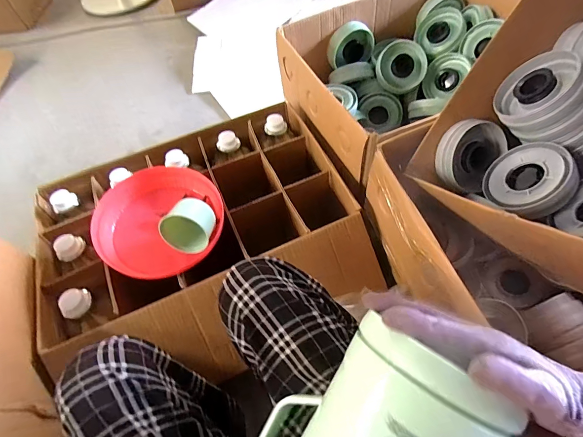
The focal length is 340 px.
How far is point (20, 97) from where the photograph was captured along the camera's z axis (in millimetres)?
1329

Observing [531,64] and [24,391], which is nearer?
[24,391]

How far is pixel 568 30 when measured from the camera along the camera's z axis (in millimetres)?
642

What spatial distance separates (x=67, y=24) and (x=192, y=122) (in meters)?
1.037

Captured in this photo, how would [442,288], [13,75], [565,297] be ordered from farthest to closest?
[13,75] > [565,297] > [442,288]

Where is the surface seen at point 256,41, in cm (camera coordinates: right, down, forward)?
(-14.5, -74.2, 143.8)

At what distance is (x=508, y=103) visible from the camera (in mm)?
640

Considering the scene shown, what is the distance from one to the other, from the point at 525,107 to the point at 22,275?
94.3 centimetres

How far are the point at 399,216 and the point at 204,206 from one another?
34.2cm

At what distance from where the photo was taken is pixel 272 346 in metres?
0.365

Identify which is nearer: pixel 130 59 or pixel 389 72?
pixel 389 72

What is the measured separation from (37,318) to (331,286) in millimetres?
519

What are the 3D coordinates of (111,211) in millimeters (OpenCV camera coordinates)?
(-339, -13, 654)

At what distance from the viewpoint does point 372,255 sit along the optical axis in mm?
677

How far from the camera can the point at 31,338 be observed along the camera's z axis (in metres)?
0.572

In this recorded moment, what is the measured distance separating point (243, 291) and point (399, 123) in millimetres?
786

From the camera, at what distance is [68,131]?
1.233m

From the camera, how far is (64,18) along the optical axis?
1.715m

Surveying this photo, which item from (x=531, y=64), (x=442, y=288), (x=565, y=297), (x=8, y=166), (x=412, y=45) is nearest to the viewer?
(x=442, y=288)

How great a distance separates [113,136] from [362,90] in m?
0.872

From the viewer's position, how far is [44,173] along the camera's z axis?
1.130 metres

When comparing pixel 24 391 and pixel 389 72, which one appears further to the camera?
pixel 389 72

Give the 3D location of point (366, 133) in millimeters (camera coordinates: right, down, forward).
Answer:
(140, -157, 629)
